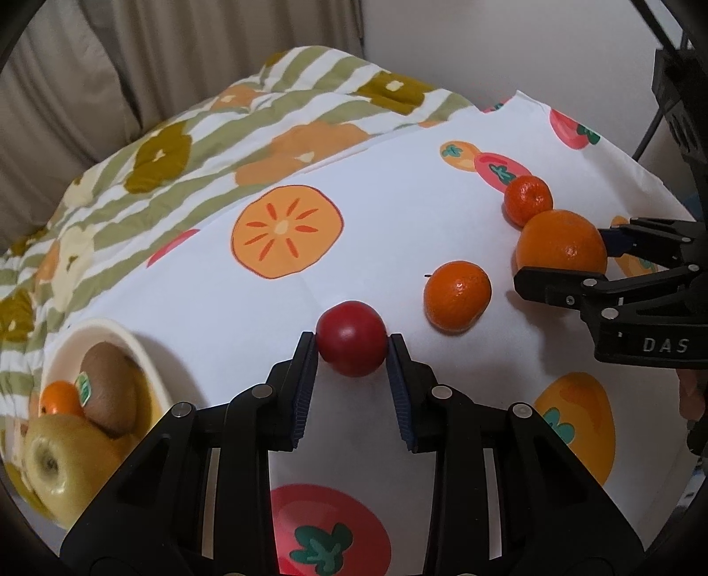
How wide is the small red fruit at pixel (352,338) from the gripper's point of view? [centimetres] Probably around 3.0 centimetres.
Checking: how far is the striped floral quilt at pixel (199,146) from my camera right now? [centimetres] 54.2 centimetres, roughly.
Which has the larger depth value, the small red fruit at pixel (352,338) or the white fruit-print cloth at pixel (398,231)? The white fruit-print cloth is further.
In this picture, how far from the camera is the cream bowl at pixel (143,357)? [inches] Looks like 4.3 inches.
